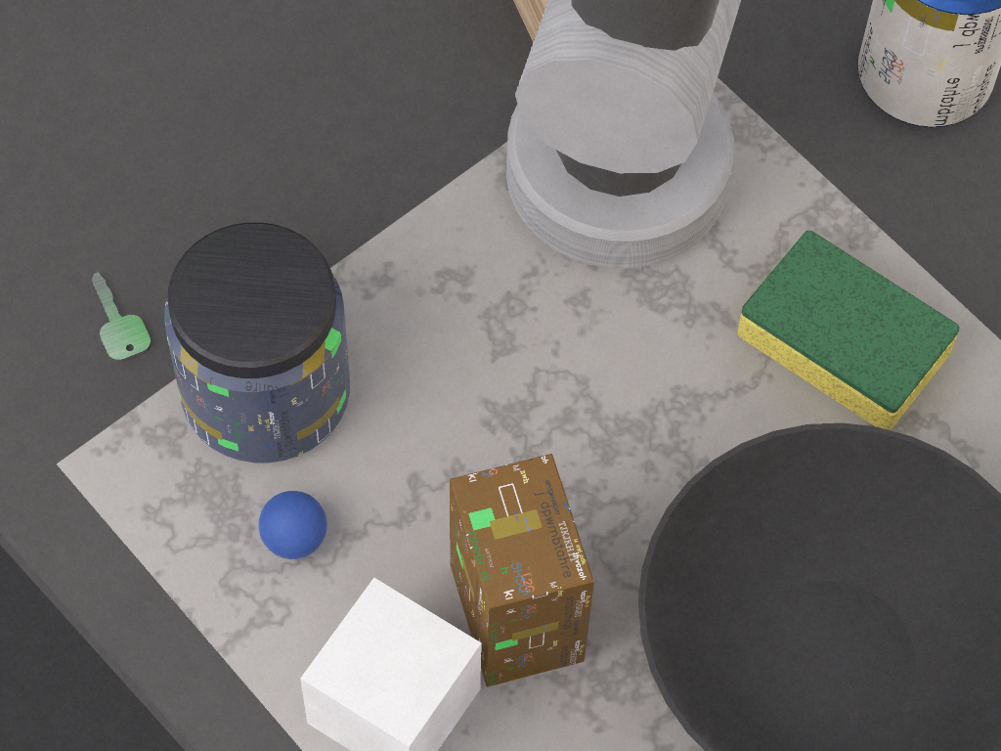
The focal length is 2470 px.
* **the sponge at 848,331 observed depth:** 49 inches
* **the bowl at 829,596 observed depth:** 47 inches
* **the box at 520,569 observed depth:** 43 inches
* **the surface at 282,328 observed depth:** 45 inches
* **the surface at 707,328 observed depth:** 50 inches
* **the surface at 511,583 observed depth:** 43 inches
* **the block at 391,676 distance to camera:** 44 inches
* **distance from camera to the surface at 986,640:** 46 inches
